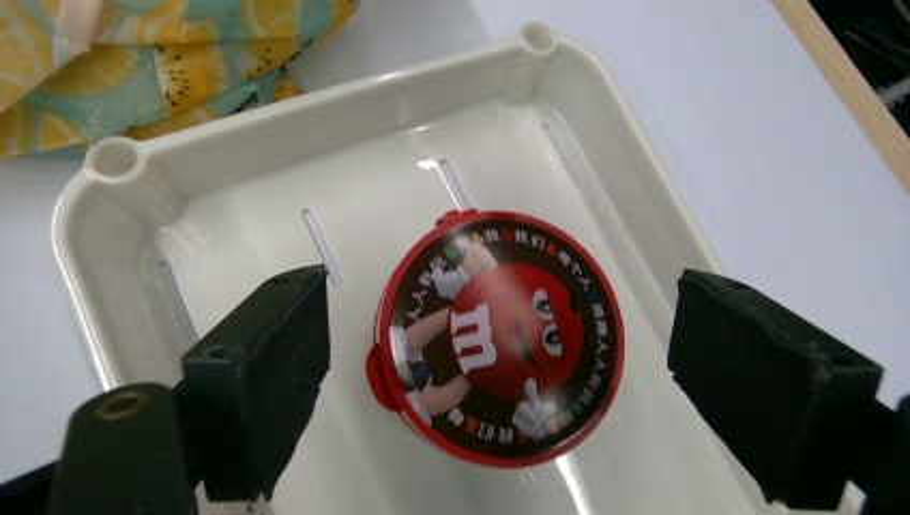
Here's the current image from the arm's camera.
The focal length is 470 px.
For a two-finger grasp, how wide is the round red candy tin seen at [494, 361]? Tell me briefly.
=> Probably around 64 millimetres.
